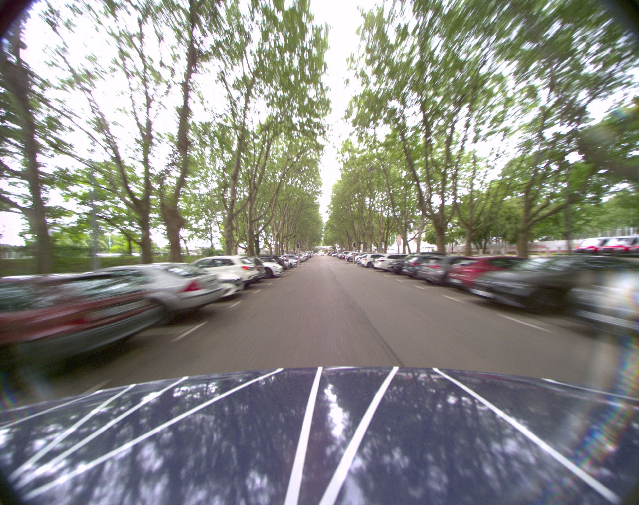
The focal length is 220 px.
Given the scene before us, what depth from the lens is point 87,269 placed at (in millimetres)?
15382

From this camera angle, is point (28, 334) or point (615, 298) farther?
point (615, 298)

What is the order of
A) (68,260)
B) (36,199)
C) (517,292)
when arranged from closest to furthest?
(517,292)
(36,199)
(68,260)

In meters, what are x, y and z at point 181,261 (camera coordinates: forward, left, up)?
(12.26, 7.63, -0.38)

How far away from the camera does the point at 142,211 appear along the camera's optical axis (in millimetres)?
18734

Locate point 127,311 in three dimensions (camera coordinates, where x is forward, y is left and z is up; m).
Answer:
(3.69, 3.18, -0.93)

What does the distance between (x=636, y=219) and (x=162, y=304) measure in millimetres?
51510

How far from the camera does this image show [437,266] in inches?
394

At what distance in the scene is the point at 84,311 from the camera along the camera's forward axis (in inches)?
136

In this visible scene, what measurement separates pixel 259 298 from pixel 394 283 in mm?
7134

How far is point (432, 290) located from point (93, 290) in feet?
34.5

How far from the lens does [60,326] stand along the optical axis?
2.85 m

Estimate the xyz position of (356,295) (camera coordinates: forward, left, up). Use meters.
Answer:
(8.77, -1.39, -1.56)

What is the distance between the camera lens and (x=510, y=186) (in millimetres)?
23674

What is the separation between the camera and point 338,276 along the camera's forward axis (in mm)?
15740

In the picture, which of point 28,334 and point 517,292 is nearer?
point 28,334

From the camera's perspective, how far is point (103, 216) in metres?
17.2

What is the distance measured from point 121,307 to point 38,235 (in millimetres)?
14419

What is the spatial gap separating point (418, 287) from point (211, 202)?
3967 centimetres

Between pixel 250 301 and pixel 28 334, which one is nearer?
pixel 28 334

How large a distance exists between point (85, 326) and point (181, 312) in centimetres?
199

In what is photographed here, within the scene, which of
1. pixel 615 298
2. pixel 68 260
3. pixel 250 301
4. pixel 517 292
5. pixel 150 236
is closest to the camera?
pixel 615 298

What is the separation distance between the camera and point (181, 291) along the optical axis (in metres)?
5.09
